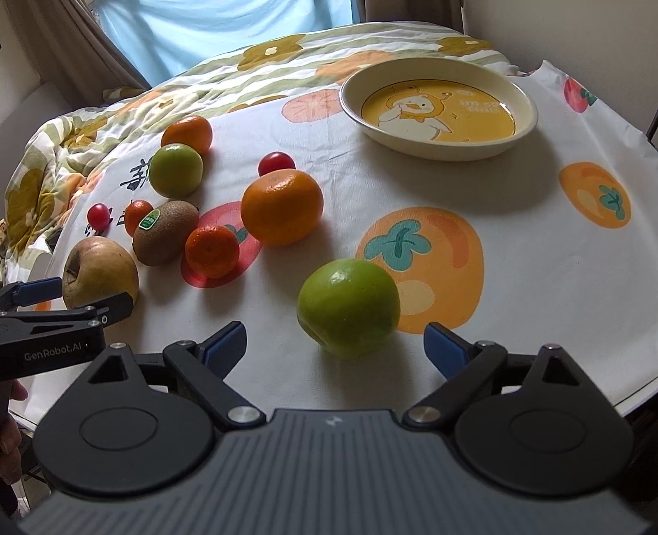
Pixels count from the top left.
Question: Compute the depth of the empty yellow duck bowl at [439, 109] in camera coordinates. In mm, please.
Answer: 289 mm.

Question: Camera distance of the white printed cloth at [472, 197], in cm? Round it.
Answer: 22 cm.

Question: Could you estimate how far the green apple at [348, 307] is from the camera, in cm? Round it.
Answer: 15 cm.

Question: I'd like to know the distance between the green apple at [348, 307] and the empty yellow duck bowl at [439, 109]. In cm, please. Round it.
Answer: 25 cm.

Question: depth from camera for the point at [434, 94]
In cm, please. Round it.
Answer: 31 cm.

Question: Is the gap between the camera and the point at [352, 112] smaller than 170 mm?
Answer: No.

